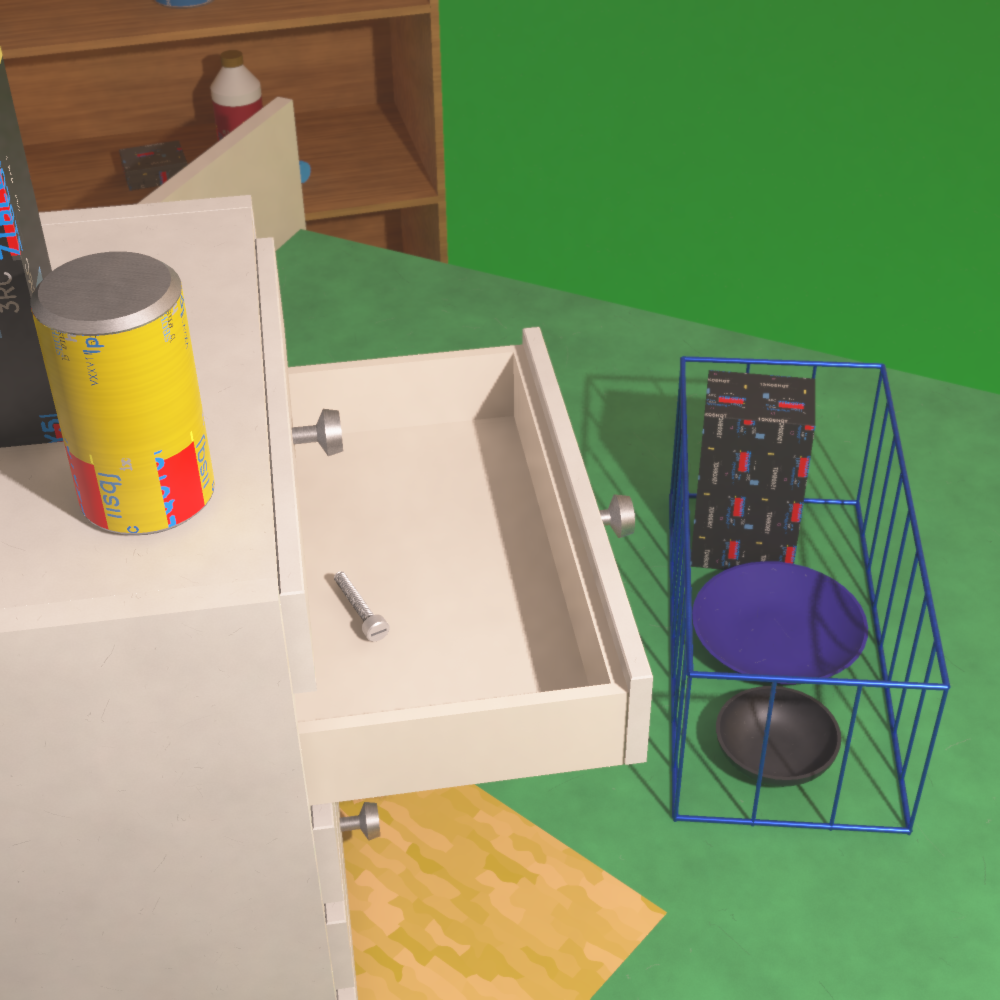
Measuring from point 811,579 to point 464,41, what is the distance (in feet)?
8.976

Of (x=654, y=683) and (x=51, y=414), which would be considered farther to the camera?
(x=654, y=683)

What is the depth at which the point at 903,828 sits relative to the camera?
3.777ft

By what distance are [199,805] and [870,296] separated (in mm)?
2308

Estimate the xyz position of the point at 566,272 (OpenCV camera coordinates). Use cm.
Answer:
(12.8, -43.9, 292.6)

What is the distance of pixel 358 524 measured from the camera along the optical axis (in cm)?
100.0

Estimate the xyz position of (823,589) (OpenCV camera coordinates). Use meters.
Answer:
(0.285, 0.079, 1.335)

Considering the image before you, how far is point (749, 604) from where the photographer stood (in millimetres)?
1340

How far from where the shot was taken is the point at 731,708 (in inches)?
48.15

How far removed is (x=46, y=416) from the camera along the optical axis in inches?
30.42

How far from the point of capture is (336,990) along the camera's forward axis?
95.9 centimetres

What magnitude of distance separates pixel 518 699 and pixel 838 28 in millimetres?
3373

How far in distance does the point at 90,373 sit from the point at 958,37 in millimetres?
3534

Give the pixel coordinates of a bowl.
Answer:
(790, 738)

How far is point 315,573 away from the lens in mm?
964

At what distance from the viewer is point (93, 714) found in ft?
2.358

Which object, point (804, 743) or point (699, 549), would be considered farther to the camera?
point (699, 549)

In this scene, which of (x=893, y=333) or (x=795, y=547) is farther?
(x=893, y=333)
